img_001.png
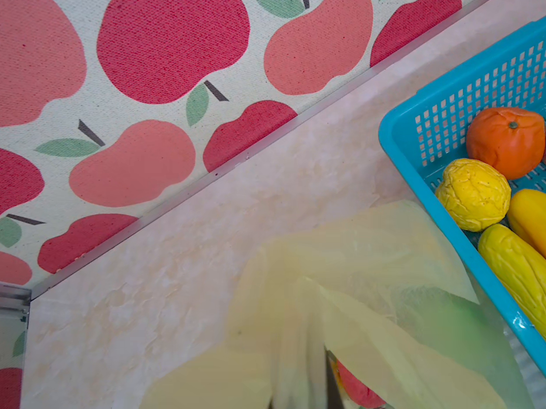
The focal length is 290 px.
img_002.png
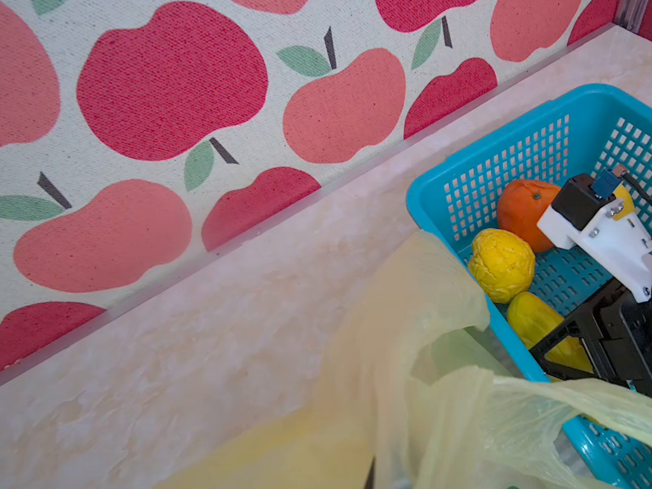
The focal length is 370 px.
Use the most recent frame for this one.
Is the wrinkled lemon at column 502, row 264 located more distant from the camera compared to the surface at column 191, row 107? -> No.
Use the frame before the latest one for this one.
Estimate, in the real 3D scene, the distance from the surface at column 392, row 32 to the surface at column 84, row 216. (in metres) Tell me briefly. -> It comes to 0.583 metres.
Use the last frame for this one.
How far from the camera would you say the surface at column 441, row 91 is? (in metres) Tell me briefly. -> Somewhere near 0.557 metres.
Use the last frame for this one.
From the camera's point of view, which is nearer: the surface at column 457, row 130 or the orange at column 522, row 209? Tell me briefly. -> That's the orange at column 522, row 209.
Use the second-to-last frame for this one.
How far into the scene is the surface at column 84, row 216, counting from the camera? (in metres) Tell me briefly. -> That's 0.523 metres.
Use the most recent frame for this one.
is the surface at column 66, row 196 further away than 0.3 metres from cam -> Yes.
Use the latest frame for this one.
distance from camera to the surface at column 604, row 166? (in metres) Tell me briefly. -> Somewhere near 0.381 metres.
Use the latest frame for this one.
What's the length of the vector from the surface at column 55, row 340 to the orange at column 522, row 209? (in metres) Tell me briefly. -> Around 0.617 metres, point to point.
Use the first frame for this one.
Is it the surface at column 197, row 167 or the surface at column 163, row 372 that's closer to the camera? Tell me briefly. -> The surface at column 163, row 372 is nearer.
